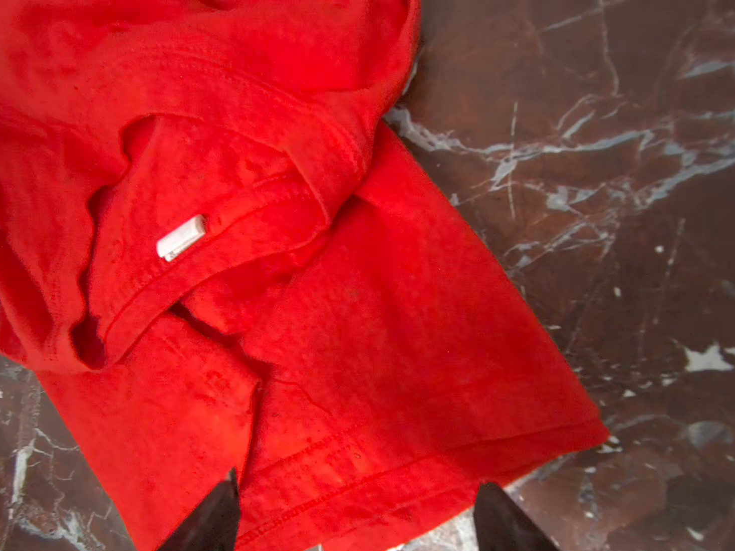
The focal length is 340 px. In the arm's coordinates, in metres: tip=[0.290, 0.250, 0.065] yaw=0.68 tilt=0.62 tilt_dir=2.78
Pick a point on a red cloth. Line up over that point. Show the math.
Red cloth: at (336, 354)
Where the gripper would land: (388, 443)
Gap right in the image ≈ -0.021 m
Gap up in the image ≈ 0.033 m
Image right, in the arm's axes = (cos(yaw), sin(yaw)) = (cos(0.68), sin(0.68)) = (0.778, 0.629)
Image up, in the arm's axes = (-sin(yaw), cos(yaw)) = (-0.629, 0.778)
Move = gap right × image right + gap up × image up = -0.021 × (0.778, 0.629) + 0.033 × (-0.629, 0.778) = (-0.037, 0.012) m
Goal = tip + move = (0.290, 0.250) + (-0.037, 0.012) = (0.253, 0.262) m
Distance to move = √((-0.037)² + 0.012²) = 0.039 m
Lined up before moving (within 0.02 m)? 0.039 ≥ 0.02, so no
